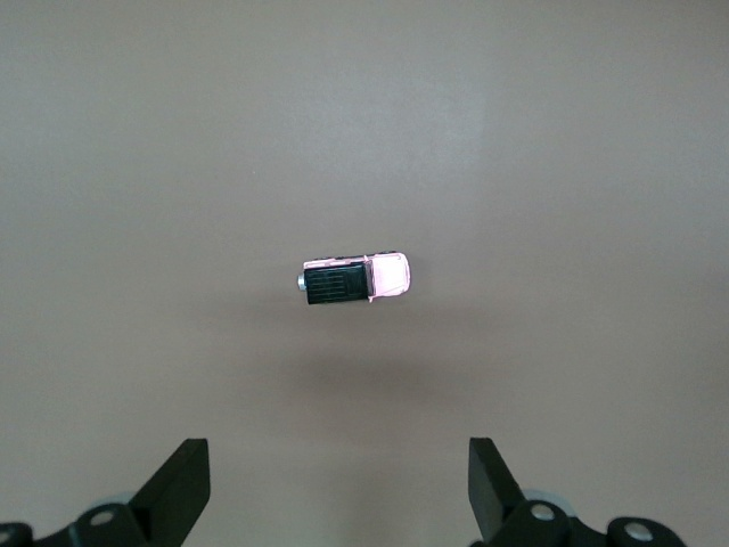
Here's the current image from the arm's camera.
Work out how far the spot at (72, 283) is from the camera's viewpoint. Answer: I'd say 0.564 meters.
By what amount is the spot at (449, 511) deeper than the spot at (613, 32)? Answer: Around 0.102 meters, I think.
Let me know the depth of the spot at (436, 90). Answer: Close to 0.511 meters.
Compute the norm of the vector from the spot at (613, 32) to the spot at (436, 90). Answer: That's roughly 0.207 meters.
What distance is the spot at (251, 380) from the camera at? Answer: About 0.578 meters.
depth of the spot at (460, 267) Answer: Maybe 0.545 meters.
What distance is the spot at (240, 356) from the camera at? Answer: It's about 0.574 meters away.
